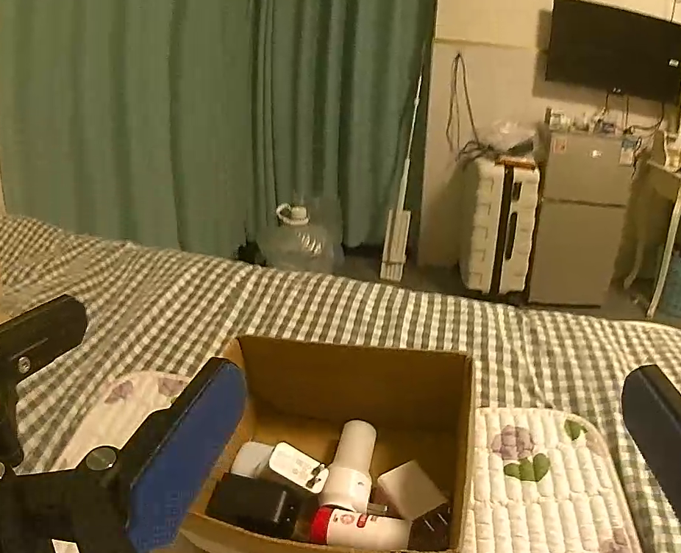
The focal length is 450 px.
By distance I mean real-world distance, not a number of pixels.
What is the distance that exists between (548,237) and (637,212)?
0.58m

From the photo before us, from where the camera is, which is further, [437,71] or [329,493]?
[437,71]

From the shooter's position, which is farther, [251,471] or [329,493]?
[251,471]

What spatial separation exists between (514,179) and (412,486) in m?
1.58

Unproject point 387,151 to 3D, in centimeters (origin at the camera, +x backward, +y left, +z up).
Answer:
(-222.9, -22.7, 62.8)

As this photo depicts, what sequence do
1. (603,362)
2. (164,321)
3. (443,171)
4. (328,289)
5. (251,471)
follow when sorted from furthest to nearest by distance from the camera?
(443,171), (328,289), (164,321), (603,362), (251,471)

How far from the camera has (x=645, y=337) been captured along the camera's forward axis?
0.52 metres

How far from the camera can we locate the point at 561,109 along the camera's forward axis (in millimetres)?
1867

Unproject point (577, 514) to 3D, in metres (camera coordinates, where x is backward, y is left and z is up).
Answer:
(-0.315, -0.191, -0.214)

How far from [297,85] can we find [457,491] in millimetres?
2214

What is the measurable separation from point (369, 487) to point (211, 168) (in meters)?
1.83

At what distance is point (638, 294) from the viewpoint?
1.92 metres

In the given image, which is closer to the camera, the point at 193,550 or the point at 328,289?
the point at 193,550

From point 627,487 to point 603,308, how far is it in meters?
1.82

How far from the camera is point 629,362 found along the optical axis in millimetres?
486

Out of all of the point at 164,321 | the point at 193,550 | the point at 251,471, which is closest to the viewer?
the point at 193,550

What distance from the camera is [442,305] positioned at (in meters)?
0.60

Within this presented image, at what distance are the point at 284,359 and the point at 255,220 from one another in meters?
2.12

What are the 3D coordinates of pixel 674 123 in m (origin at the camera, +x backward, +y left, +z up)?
(-1.698, -1.619, 0.744)

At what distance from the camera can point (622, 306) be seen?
185.9 cm

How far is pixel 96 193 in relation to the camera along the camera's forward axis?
1.29 metres

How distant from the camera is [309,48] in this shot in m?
2.10

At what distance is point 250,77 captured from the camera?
2.17 metres
